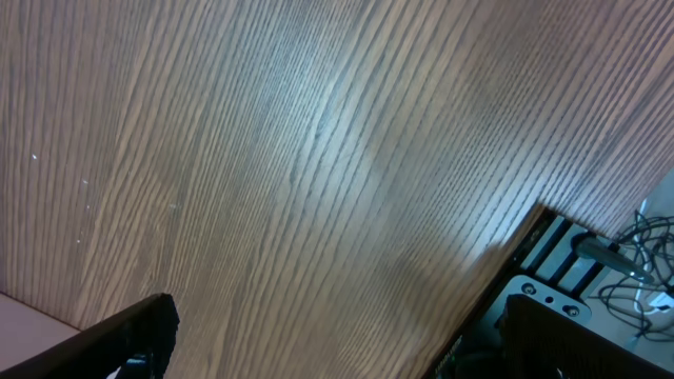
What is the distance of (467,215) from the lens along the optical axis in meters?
0.29

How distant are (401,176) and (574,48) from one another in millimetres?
154

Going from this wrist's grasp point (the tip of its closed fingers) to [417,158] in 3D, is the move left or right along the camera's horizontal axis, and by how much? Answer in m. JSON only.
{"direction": "right", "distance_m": 0.069}

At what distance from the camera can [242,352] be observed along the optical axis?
1.202 feet

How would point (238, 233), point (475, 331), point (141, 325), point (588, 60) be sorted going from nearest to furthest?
point (141, 325), point (588, 60), point (475, 331), point (238, 233)

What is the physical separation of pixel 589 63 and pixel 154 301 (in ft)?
1.00

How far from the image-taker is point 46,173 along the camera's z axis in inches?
13.61

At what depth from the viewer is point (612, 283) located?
27.6 centimetres

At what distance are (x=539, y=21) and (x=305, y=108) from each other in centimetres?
18.4

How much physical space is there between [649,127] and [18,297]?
64.6 cm

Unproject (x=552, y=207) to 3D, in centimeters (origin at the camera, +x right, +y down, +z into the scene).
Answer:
(17.7, 1.6, 27.5)

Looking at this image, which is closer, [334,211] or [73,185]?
[334,211]

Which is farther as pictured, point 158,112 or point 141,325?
point 158,112

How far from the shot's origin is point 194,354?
1.242 ft

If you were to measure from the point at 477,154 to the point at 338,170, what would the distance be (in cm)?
11.4

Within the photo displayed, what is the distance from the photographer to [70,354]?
0.204ft

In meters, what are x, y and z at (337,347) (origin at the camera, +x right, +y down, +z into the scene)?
(0.004, 0.162, 0.345)

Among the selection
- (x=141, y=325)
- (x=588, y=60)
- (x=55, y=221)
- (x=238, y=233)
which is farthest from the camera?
(x=55, y=221)

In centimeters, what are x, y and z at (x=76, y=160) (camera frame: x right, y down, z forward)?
(-25.6, -2.7, 33.6)

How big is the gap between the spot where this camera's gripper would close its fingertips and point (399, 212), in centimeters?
21.1

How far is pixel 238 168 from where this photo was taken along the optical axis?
1.018 feet

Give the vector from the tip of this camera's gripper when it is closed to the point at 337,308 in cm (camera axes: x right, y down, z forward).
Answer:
(0.4, 8.3, 23.8)

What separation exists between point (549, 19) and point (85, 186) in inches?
17.06

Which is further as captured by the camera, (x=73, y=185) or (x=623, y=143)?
(x=73, y=185)

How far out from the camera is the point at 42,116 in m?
0.33

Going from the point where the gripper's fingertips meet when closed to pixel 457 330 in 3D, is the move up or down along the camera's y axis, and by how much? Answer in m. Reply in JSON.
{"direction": "down", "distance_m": 0.089}

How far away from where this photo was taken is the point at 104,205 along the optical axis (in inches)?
13.57
